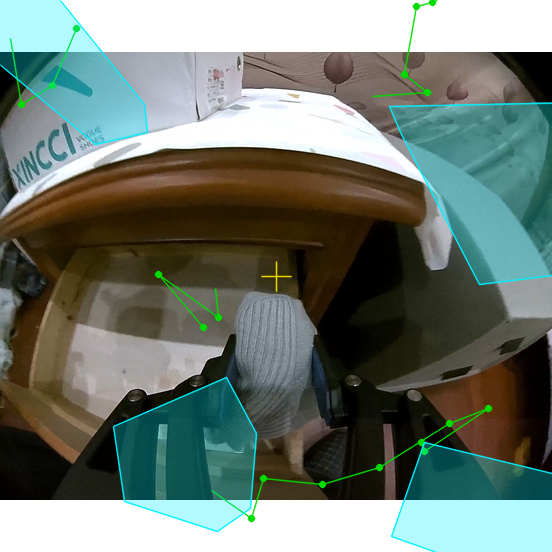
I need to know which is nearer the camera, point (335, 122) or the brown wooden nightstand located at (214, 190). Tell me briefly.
The brown wooden nightstand located at (214, 190) is in front.
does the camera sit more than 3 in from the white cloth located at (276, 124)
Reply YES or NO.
YES
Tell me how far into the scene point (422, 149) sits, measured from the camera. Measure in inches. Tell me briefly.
About 11.2 in from the camera.
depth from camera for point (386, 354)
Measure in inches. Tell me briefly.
Looks like 9.8 in.
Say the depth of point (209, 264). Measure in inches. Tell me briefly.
Somewhere near 12.5 in.
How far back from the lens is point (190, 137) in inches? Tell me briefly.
3.2 in from the camera.
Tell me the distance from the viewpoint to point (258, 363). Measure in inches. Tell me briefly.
It's 3.9 in away.
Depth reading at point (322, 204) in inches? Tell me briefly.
Its depth is about 3.6 in.
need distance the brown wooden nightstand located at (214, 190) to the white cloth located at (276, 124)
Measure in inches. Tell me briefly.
About 2.4 in.
